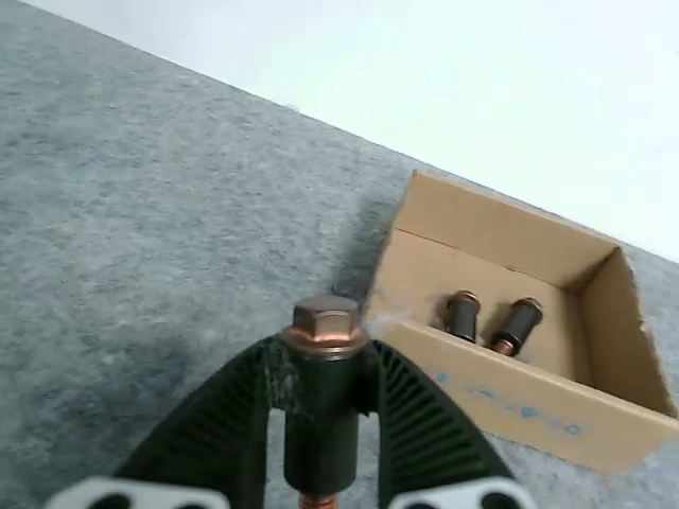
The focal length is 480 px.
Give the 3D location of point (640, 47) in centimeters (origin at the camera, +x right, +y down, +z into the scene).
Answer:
(21.7, -15.7, 36.0)

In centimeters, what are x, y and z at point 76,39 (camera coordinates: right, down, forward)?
(-26.5, -20.8, 46.2)

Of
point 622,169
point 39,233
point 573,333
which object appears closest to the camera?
point 39,233

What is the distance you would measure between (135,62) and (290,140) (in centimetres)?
17.7

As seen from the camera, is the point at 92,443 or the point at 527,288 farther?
the point at 527,288

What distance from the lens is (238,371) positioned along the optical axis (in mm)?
104

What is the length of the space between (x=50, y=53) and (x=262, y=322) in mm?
354

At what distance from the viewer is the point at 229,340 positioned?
24.3cm

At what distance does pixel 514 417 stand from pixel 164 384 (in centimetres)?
16.4

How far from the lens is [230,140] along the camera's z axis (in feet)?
1.294

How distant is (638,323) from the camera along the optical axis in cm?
27.0

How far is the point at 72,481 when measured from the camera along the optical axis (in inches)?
7.00

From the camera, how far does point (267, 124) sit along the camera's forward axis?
433 mm

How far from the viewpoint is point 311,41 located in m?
0.430

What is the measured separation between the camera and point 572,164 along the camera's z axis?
1.384ft

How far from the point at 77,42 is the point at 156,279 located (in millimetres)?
330

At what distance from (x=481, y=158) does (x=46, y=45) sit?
413mm

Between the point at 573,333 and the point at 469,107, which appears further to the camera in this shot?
the point at 469,107

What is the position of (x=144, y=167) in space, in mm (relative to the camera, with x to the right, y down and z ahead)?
(-145, -62, 337)

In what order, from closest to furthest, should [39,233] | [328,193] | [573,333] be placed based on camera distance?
1. [39,233]
2. [573,333]
3. [328,193]

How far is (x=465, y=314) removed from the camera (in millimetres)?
278

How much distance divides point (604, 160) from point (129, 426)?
40.4 centimetres

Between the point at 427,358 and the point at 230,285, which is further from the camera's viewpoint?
the point at 230,285
